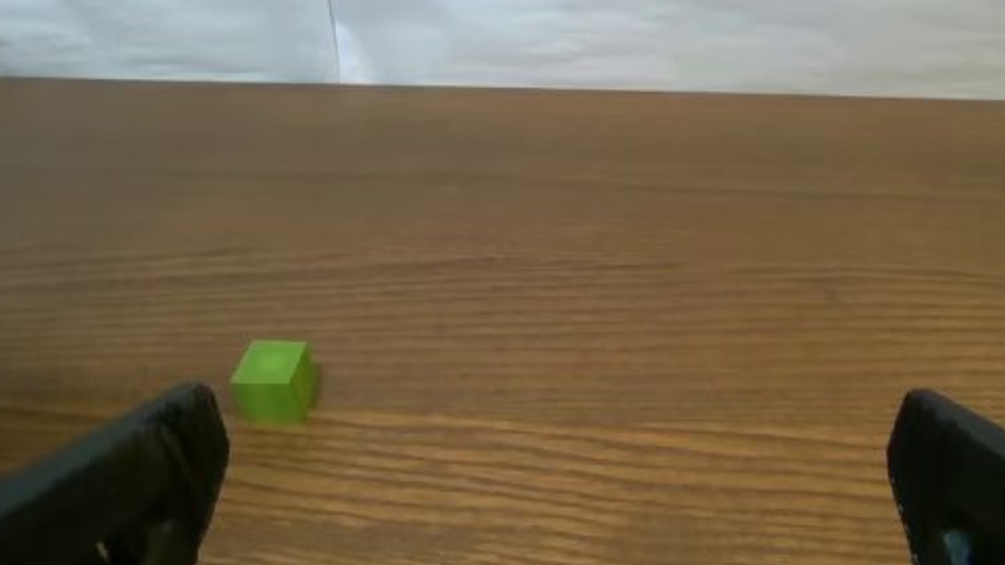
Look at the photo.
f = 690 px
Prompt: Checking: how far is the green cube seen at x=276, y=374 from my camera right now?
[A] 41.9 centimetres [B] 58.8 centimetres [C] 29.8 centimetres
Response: [C] 29.8 centimetres

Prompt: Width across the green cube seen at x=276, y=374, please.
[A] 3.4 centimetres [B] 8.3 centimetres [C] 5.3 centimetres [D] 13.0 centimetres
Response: [A] 3.4 centimetres

